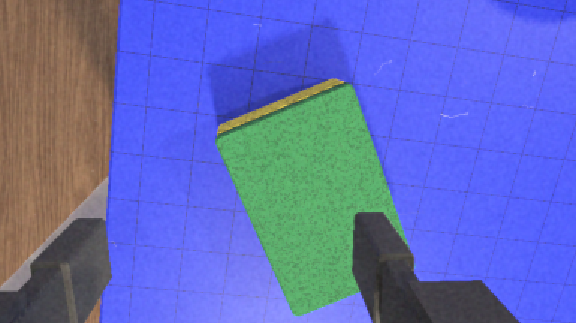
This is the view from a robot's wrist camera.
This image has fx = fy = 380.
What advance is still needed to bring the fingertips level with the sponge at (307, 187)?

About 57 millimetres.

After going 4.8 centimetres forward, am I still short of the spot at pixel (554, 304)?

Yes.

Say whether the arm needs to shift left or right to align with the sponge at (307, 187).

Right.

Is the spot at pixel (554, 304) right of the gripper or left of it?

Right.

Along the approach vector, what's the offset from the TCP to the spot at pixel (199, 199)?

About 81 millimetres.

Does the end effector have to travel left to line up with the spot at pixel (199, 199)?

Yes.

